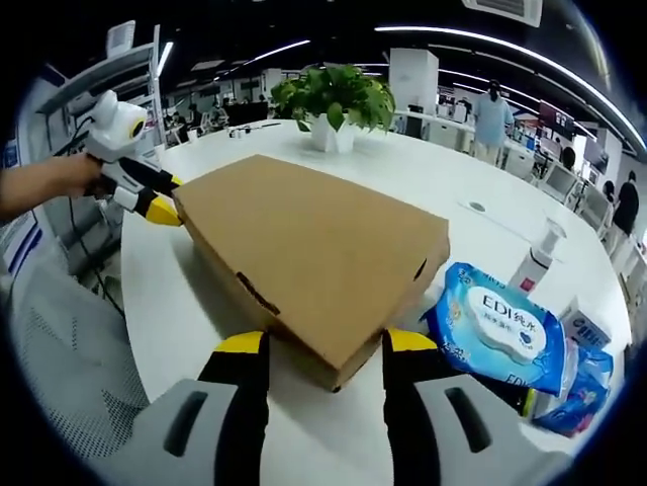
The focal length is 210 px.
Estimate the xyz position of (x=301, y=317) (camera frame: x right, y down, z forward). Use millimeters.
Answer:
(-11, 37, 96)

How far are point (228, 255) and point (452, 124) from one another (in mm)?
3260

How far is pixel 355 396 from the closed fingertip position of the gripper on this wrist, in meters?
0.071

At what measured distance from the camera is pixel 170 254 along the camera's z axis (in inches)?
10.39

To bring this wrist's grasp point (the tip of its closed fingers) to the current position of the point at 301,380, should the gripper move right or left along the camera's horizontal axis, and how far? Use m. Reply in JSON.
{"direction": "left", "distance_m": 0.030}

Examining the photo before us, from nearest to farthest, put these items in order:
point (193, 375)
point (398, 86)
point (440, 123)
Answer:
point (193, 375), point (440, 123), point (398, 86)

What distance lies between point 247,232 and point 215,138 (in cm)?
123.0

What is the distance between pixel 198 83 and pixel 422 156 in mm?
6828

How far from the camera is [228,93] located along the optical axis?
478.3 centimetres

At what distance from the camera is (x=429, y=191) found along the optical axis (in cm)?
41.5

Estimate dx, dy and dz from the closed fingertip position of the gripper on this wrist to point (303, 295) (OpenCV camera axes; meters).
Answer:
(-0.022, -0.027, -0.022)

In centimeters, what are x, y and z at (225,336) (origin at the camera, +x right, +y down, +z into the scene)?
(-9.5, 9.4, 17.5)

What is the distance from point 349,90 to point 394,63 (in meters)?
5.403

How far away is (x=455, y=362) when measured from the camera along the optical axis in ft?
0.385

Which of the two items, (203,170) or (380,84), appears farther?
(203,170)

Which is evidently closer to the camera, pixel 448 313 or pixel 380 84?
pixel 448 313

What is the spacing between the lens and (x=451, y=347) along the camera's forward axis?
0.123 meters

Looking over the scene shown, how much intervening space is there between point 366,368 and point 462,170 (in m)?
0.663

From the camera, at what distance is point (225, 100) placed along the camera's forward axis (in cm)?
484.3

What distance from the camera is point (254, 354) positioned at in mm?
84

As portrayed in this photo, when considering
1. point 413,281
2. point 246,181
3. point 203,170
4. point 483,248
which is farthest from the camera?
point 203,170

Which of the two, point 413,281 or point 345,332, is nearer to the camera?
point 345,332

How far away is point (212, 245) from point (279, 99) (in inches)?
22.58

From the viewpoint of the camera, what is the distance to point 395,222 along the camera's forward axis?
0.155 m

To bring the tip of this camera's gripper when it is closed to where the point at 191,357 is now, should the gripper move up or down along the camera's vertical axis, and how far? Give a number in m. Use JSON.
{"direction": "down", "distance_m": 0.058}

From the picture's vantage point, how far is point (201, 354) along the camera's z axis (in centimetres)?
15.6

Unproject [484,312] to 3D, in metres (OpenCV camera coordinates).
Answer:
(0.140, 0.064, 0.139)
